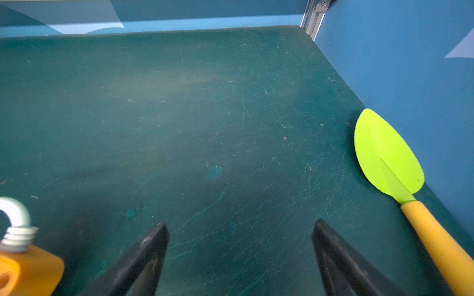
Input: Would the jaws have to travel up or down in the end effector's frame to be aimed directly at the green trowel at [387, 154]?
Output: Go down.
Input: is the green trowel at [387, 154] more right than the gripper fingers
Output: Yep.
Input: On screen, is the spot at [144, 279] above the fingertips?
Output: Nope.
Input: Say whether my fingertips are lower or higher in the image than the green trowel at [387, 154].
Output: The fingertips are lower in the image.
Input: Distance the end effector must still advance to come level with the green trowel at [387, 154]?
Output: 11.8 cm from the fingertips.
